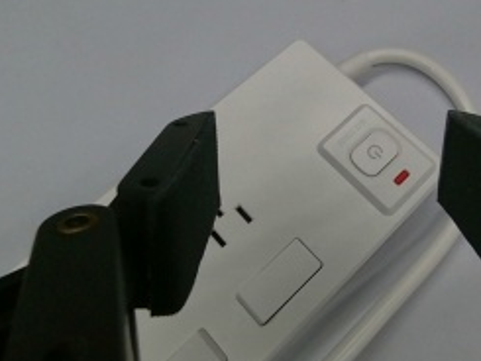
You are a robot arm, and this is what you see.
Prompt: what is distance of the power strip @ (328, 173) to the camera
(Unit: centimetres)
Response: 16.3 centimetres.

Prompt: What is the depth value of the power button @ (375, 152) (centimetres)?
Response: 16.4 centimetres.

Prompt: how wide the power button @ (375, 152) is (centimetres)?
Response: 1.3 centimetres.

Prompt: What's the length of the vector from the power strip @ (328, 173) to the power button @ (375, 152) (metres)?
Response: 0.020 metres.

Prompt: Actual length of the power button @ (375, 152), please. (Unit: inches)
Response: 0.7 inches.

